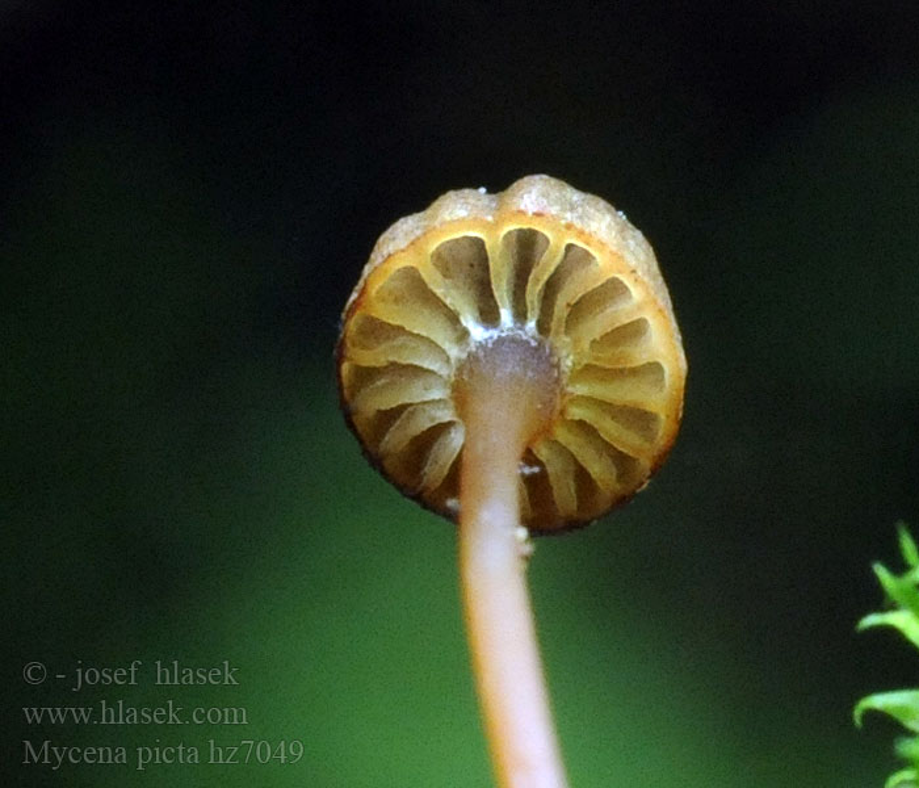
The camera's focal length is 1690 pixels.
1. Checking: how far is the mushroom from my camera right now?
approx. 3.4 cm
2. Can I get the width of the mushroom?
approx. 0.7 cm
